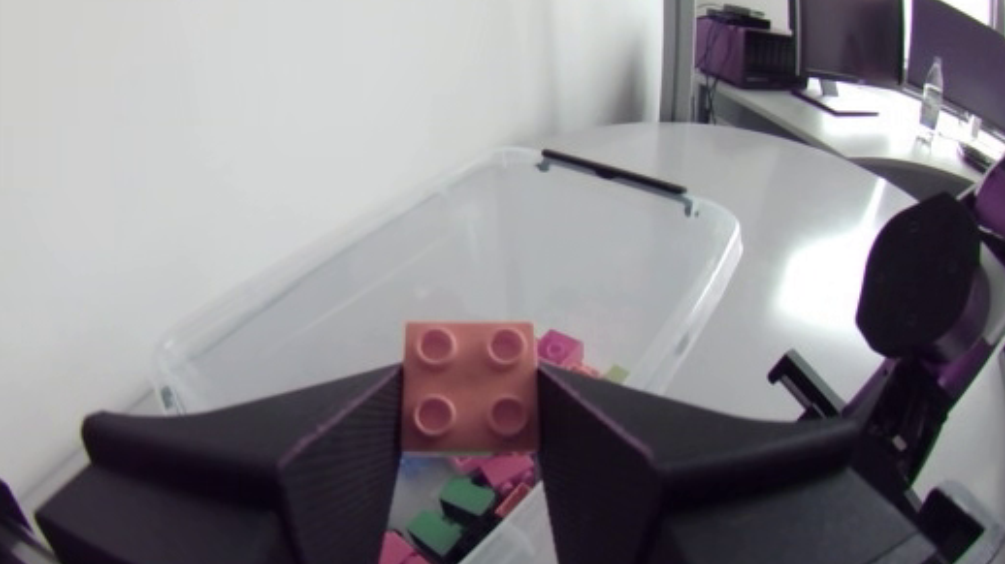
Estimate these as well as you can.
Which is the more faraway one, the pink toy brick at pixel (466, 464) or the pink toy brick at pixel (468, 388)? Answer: The pink toy brick at pixel (466, 464), it's more distant.
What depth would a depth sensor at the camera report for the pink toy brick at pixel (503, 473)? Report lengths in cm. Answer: Somewhere near 26.0 cm.
